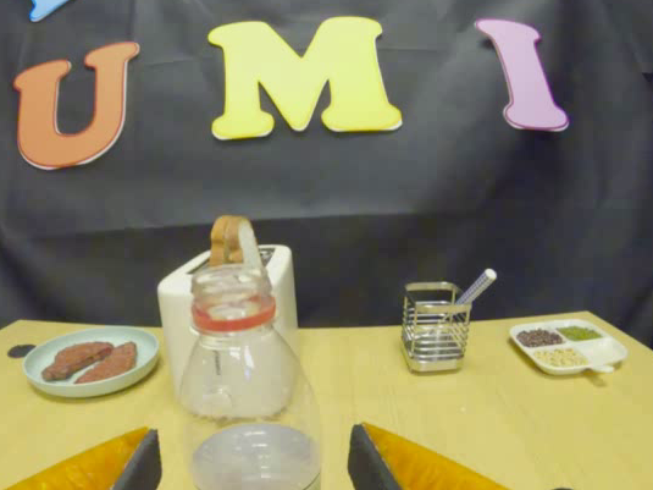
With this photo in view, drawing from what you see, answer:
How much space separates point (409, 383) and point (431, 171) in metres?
0.43

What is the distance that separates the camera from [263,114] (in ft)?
2.33

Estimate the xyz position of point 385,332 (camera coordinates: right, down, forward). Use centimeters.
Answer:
(9.2, 15.0, 59.1)

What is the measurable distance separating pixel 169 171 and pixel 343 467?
649 mm

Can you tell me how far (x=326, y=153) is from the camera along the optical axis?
27.66 inches

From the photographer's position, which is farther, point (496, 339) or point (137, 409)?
point (496, 339)

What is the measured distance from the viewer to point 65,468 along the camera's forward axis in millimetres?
86

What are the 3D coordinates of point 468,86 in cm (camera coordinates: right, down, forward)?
(28.7, -35.4, 69.2)

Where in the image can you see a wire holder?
[435,325]

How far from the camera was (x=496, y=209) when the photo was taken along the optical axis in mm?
702

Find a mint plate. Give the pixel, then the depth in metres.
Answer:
[92,362], 0.475 metres

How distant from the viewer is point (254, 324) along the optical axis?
0.14 meters

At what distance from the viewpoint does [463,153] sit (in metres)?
0.69

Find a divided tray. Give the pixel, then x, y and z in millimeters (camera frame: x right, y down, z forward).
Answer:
[568, 345], at (345, 144, 469)

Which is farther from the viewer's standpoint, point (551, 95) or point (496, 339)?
point (551, 95)

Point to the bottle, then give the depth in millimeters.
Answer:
[254, 439], 136 millimeters

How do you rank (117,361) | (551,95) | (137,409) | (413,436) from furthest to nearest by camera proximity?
(551,95)
(117,361)
(137,409)
(413,436)

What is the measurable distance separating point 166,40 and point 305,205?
1.711ft

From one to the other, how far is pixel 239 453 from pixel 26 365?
47.7 cm

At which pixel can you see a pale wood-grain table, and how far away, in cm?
(560, 439), 30.3 cm

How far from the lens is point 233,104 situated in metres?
0.71

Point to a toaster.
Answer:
(283, 291)

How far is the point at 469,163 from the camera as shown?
69.5cm
